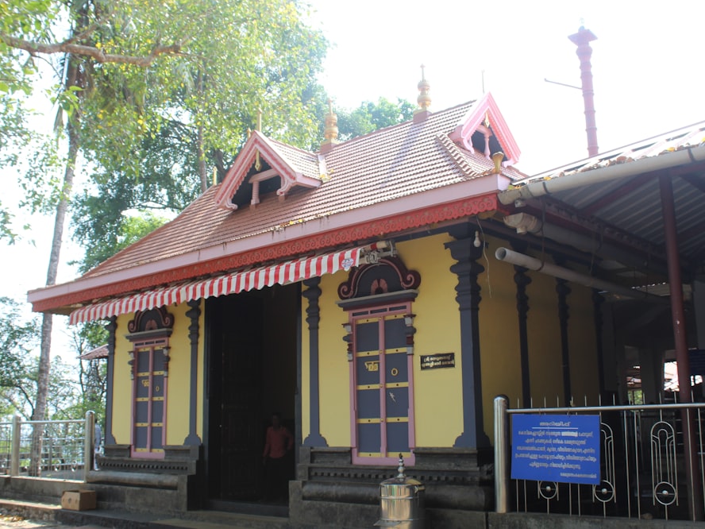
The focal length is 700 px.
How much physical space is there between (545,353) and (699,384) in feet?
20.7

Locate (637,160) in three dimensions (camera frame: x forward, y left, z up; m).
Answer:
(5.95, -2.40, 0.88)

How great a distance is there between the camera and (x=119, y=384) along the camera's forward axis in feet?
40.9

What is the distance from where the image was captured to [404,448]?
827 centimetres

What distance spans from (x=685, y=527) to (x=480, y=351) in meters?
2.87

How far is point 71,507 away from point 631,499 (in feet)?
28.3

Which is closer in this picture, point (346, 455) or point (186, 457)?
point (346, 455)

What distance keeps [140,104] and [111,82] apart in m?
1.13

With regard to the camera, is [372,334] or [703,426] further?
[703,426]

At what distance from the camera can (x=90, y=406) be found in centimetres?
2791

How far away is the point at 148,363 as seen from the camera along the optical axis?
11938 millimetres

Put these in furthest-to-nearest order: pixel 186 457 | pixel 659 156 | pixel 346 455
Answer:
1. pixel 186 457
2. pixel 346 455
3. pixel 659 156

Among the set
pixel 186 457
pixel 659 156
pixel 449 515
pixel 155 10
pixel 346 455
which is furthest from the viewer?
pixel 155 10

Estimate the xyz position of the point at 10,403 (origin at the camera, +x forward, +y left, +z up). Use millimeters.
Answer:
(30456, 14770, -5987)

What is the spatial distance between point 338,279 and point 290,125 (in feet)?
45.7

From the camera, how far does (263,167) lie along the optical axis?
11.4 meters

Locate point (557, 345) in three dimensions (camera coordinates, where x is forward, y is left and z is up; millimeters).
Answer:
(9610, -2798, -1099)

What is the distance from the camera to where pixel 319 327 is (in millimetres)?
9375

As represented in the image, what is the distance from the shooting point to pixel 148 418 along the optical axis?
11.6 meters

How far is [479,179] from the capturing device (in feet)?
23.1

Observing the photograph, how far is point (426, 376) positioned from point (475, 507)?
5.08 ft

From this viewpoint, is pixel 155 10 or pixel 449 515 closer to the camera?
pixel 449 515

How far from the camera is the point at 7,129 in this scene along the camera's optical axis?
593 inches
